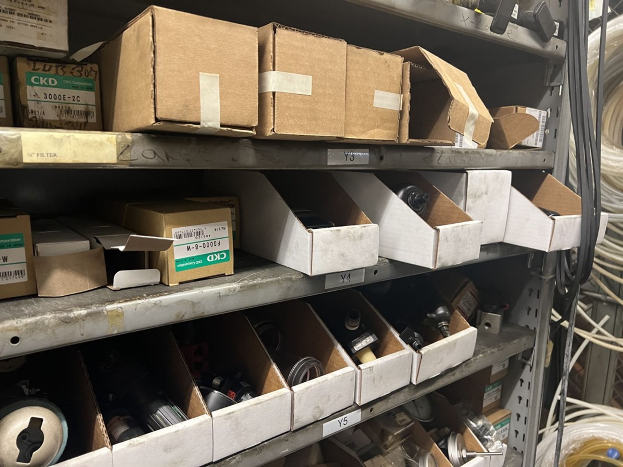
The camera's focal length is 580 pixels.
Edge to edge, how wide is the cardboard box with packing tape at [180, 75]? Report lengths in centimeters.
Looks like 16.3 cm.
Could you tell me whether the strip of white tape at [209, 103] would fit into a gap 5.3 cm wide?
Yes
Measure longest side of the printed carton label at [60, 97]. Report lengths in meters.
It comes to about 0.081 m.
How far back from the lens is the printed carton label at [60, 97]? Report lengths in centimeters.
Roughly 66.7 cm.
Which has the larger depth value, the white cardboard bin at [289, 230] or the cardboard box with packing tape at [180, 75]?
The farther one is the white cardboard bin.
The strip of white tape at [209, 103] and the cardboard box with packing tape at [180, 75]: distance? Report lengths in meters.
roughly 0.041 m
